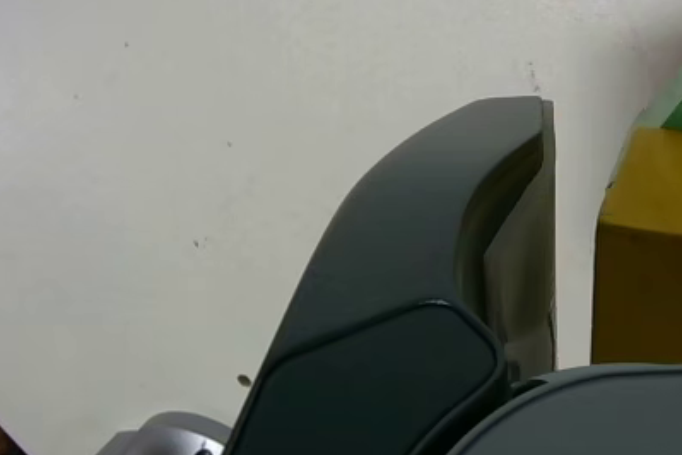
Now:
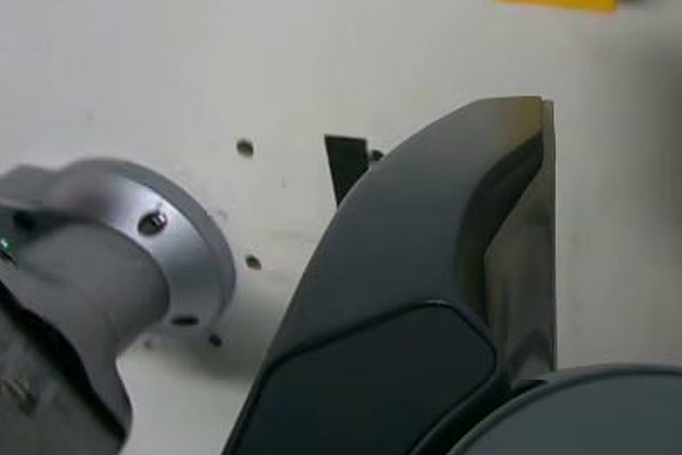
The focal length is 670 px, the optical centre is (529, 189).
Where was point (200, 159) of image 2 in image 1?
[221, 398]
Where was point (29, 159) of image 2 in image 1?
[121, 427]
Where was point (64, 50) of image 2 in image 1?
[106, 344]
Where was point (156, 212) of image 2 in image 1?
[202, 451]
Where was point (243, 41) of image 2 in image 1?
[204, 305]
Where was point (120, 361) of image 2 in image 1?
out of view
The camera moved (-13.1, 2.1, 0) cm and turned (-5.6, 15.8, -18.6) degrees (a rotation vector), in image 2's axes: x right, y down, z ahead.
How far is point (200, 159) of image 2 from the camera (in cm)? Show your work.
In image 1: (221, 398)
Lens distortion: small
With the camera's turn undone = (221, 398) rotated by (5.6, -15.8, 18.6) degrees = (-84, 203)
Shift in x = -84 - 200 = -284 px
Pixels from centre = -84 - 529 = -613 px
Depth = (focal length * move right - pixels from centre * move ahead) / shift = (670 * (-13.1) - (-613) * 0) / (-284) = (-8777 - 0) / (-284) = -8777 / (-284) = 30.9 cm
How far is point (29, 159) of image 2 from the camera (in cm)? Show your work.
In image 1: (121, 427)
Lens distortion: small
With the camera's turn undone = (121, 427) rotated by (5.6, -15.8, 18.6) degrees = (-240, 200)
Shift in x = -240 - 29 = -269 px
Pixels from centre = -240 - 529 = -769 px
Depth = (focal length * move right - pixels from centre * move ahead) / shift = (670 * (-13.1) - (-769) * 0) / (-269) = (-8777 - 0) / (-269) = -8777 / (-269) = 32.6 cm
